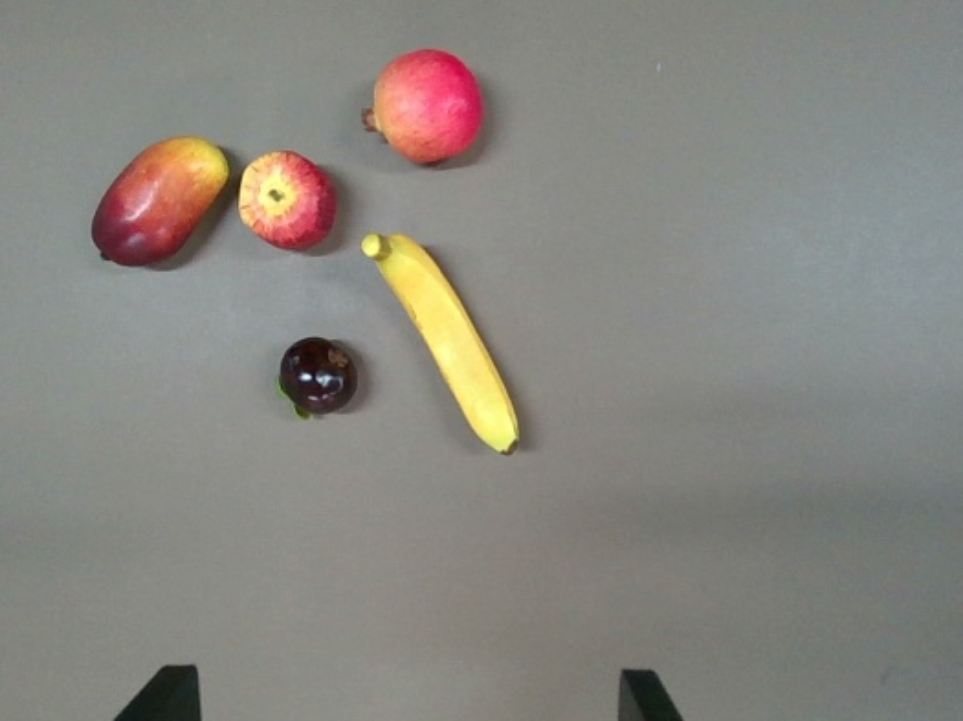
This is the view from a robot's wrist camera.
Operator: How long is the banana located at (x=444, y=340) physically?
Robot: 7.1 inches
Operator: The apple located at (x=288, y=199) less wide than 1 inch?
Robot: no
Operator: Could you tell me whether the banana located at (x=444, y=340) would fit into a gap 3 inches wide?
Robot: yes
